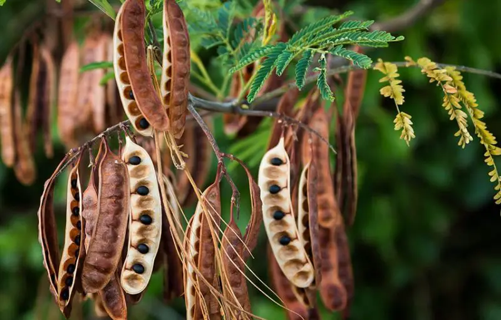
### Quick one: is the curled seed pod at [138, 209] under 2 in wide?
yes

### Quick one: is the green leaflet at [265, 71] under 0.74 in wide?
yes

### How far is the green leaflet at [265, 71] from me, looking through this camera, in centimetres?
64.2

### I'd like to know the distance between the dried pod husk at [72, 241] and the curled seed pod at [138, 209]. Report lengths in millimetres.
52

